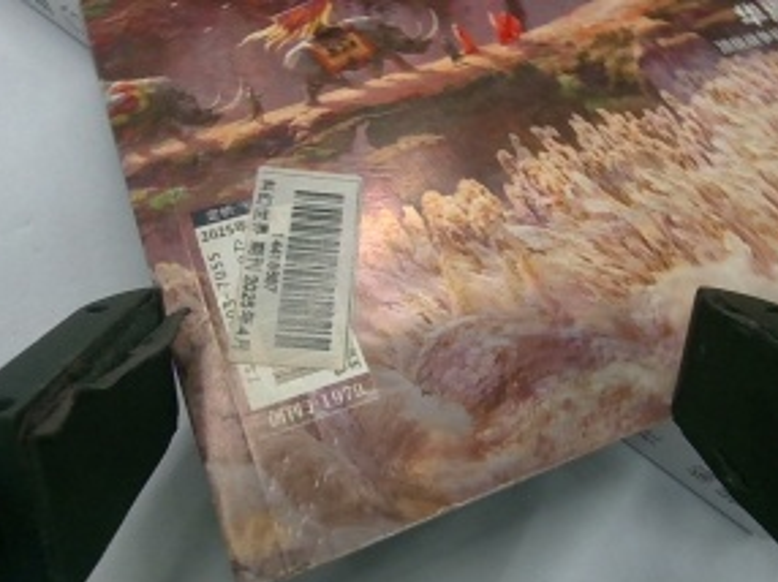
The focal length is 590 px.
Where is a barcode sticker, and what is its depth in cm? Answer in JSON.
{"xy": [295, 292], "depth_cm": 10.0}
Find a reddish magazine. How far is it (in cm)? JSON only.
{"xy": [450, 183], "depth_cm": 11.0}
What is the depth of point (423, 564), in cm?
10.7
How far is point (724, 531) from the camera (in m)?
0.116
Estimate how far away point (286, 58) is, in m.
0.126
